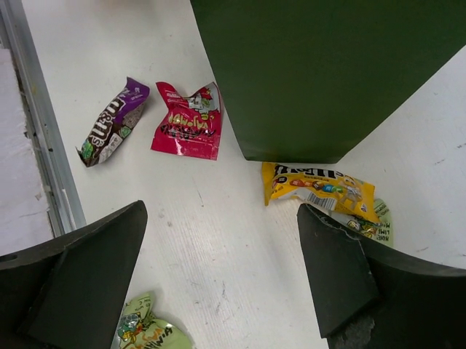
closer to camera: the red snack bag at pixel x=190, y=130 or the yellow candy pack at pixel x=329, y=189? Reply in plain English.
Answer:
I'd say the yellow candy pack.
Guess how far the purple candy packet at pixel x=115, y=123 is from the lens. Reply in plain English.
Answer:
Maybe 365 millimetres.
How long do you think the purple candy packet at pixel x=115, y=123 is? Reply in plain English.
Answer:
It measures roughly 124 millimetres.
